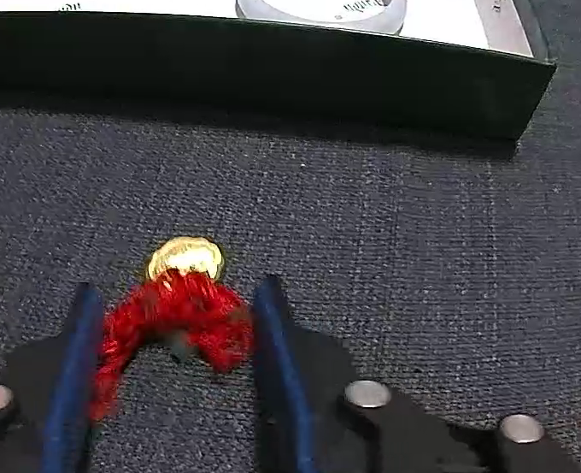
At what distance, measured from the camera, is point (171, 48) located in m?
0.145

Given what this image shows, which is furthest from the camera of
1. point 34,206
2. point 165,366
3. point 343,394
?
point 34,206

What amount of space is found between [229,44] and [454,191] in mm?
80

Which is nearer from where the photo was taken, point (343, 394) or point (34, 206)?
point (343, 394)

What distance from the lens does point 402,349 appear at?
0.129 meters

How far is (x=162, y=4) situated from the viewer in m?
0.195

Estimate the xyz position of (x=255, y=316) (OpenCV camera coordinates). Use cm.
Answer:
(-0.7, 1.8, 11.7)

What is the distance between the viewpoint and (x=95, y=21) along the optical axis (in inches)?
5.37

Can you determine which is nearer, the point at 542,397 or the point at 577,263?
the point at 542,397

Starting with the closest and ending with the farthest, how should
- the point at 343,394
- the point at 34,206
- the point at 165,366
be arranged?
the point at 343,394, the point at 165,366, the point at 34,206

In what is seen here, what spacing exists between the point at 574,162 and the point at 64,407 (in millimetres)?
171

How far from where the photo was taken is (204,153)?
0.515 ft

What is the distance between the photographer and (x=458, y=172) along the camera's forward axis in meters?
0.159

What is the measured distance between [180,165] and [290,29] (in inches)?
2.06

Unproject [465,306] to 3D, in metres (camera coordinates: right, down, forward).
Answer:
(0.048, 0.020, 0.136)

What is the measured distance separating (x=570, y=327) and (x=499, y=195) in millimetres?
47

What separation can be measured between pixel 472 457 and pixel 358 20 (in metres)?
0.166

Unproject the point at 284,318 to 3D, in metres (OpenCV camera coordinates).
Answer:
(-0.001, 0.016, 0.104)

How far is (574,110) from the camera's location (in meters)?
0.179

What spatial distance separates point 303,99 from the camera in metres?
0.159

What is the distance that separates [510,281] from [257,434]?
0.080 meters

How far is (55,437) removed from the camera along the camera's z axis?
6.9 centimetres

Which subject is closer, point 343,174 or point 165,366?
point 165,366
